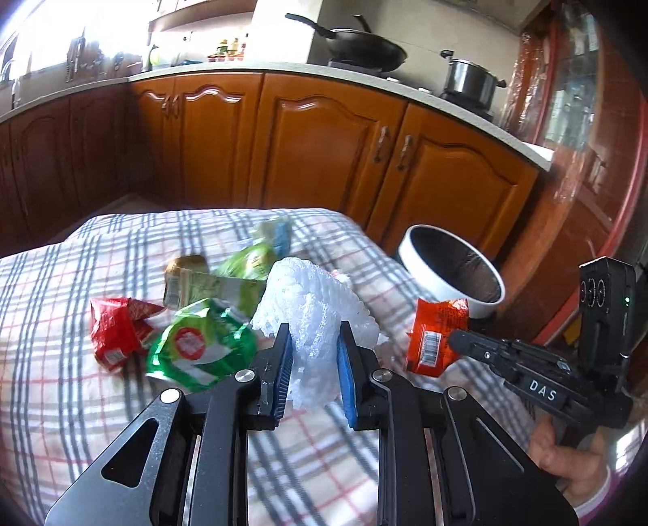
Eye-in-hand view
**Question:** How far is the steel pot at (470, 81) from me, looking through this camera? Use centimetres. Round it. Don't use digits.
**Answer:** Fifty-seven centimetres.

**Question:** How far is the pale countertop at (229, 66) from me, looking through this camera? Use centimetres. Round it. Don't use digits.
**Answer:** Sixty-two centimetres.

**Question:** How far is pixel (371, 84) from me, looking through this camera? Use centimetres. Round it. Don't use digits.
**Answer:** Fifty-three centimetres.

